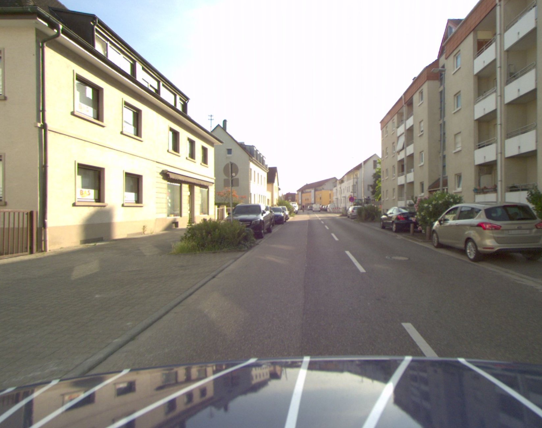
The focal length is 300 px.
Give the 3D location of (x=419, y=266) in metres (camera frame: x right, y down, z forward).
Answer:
(4.14, 1.46, 7.87)

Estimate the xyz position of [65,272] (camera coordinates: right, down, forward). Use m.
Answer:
(-4.99, 1.43, 8.20)

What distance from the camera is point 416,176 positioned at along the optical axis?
26839 mm

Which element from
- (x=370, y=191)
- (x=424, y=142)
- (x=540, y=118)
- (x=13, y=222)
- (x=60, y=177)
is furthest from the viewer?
(x=370, y=191)

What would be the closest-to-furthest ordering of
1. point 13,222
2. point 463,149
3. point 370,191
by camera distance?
point 13,222
point 463,149
point 370,191

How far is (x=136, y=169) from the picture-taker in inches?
590

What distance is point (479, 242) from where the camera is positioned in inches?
273

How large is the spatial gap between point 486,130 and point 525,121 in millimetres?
3333

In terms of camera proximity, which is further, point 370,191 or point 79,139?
point 370,191

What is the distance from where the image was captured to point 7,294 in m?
6.35

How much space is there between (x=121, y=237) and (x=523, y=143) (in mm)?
18817

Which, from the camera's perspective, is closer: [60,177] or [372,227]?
[60,177]

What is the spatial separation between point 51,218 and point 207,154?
14969 mm

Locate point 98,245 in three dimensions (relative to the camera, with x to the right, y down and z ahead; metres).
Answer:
(-6.44, 1.20, 12.47)

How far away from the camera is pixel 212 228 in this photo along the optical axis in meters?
11.9

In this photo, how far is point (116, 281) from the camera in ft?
23.7

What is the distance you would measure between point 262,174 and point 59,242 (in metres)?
39.8

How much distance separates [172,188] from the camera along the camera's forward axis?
65.7 ft

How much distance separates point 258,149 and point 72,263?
1522 inches

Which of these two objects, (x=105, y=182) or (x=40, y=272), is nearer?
(x=40, y=272)

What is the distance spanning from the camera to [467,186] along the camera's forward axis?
1775 centimetres

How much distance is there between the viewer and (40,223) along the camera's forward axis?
33.2 feet

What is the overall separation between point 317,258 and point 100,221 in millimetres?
8734
